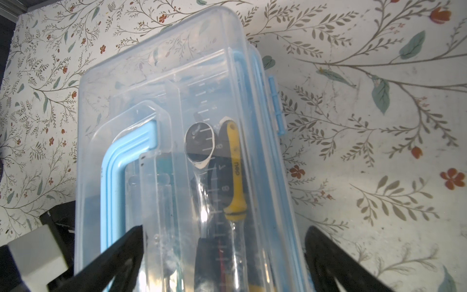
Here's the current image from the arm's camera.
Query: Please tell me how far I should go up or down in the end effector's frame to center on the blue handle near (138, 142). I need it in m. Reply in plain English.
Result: It's 0.039m up.
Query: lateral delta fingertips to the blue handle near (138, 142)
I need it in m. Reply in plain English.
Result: Estimate: 0.055m to the left.
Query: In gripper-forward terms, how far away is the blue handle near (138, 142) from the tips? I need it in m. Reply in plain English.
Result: Approximately 0.035m.
